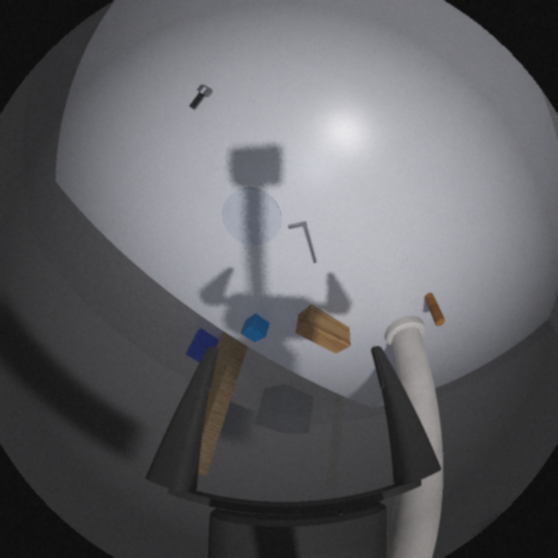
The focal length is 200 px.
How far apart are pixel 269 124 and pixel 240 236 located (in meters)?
0.169

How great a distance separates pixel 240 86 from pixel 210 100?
0.044 metres

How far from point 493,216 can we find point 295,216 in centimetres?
33.7

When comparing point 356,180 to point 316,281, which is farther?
point 316,281

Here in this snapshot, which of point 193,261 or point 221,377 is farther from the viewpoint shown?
point 221,377

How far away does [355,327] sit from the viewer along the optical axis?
388 mm

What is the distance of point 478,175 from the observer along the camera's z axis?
0.157 m

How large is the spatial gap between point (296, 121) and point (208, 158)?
12.8 centimetres

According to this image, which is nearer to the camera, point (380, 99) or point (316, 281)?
point (380, 99)

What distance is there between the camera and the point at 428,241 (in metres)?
0.244

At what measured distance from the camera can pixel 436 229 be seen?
229mm

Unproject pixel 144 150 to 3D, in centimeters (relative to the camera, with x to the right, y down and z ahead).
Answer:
(-21.6, -20.7, 22.8)

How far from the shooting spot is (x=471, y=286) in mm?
266

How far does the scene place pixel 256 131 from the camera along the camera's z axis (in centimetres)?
20.2

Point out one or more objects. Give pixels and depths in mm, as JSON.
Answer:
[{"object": "block", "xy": [323, 330], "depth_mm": 340}, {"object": "cylinder", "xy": [434, 309], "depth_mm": 269}, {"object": "hex key", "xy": [307, 237], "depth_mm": 279}, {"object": "coaster", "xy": [251, 216], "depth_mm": 276}, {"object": "bolt", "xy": [200, 95], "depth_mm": 163}]

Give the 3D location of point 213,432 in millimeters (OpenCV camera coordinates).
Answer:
(-370, 873, 867)

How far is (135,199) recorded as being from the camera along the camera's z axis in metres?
0.288

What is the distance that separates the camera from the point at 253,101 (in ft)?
0.578
